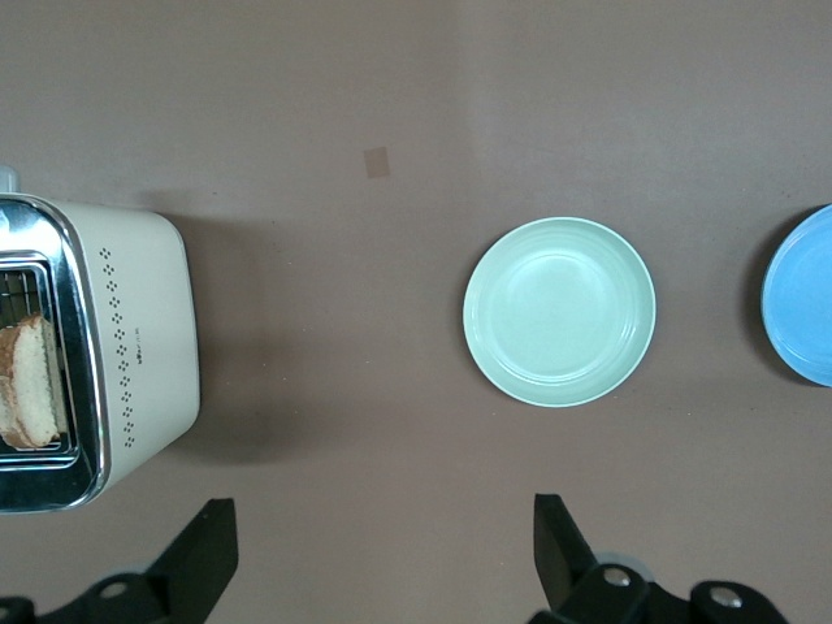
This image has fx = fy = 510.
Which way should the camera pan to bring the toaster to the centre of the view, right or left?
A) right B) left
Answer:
B)
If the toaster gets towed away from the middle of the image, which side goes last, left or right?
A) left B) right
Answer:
B)
